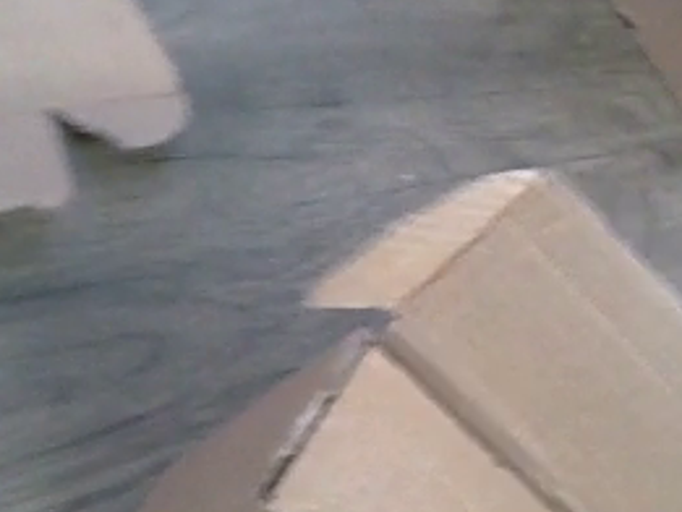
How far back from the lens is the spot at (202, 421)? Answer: 13.1 in
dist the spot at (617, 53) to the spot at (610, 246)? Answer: 13.9 in
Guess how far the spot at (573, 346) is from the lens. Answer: 8.5 in
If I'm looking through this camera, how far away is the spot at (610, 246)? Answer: 8.0 in
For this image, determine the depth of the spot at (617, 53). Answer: 20.9 in
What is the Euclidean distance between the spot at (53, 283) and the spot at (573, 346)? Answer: 7.3 in
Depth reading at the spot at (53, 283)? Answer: 13.1 in
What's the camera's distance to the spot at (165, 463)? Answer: 12.6 in
